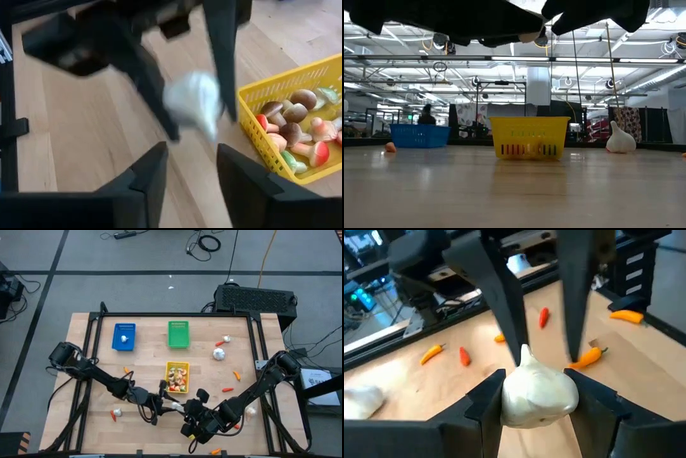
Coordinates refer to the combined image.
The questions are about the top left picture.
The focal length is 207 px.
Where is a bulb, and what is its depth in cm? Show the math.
Position in the image: (192, 100)
Edge pixels: (163, 96), (222, 110)
Size in the image = sqrt((222 - 163)**2 + (110 - 96)**2) = 61 px
Real size ~ 3.5 cm
Depth = focal length * real size / size in the image = 207 * 3.5 / 61 = 11.9 cm
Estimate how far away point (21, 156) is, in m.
0.26
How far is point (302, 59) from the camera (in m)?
0.32
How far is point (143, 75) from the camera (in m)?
0.12
